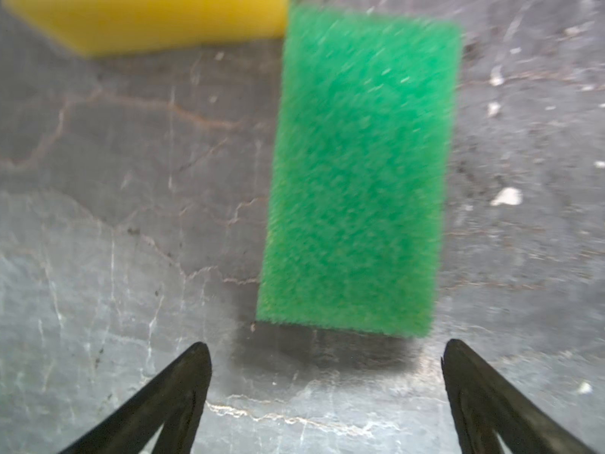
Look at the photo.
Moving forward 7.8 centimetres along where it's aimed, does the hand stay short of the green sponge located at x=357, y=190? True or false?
False
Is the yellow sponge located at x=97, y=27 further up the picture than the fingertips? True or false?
True
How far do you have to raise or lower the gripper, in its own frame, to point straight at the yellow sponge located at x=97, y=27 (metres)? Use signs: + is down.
-0.105
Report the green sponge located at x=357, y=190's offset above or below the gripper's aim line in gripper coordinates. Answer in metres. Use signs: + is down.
-0.052
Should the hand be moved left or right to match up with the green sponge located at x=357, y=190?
right
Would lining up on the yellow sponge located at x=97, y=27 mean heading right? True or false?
False
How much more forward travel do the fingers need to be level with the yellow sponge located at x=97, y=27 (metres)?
0.061
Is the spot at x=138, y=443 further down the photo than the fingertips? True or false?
True
